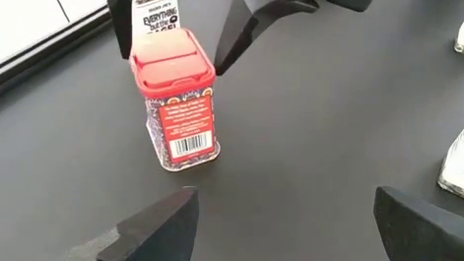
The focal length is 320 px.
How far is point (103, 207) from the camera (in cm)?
22.2
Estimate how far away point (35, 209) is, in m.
0.218
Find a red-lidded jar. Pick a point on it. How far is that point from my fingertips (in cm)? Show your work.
Where the fingertips would meet: at (285, 206), depth ≈ 11.0 cm
Red-lidded jar: at (170, 64), depth ≈ 19.5 cm
Ahead = object depth - fingertip depth = 19.5 - 11.0 = 8.5 cm
Right of the fingertips ≈ -6.2 cm
Down from the fingertips ≈ -7.2 cm
Total distance = √(ahead² + right² + down²) = √(8.5² + (-6.2)² + (-7.2)²) = 12.7 cm
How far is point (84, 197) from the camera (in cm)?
22.6
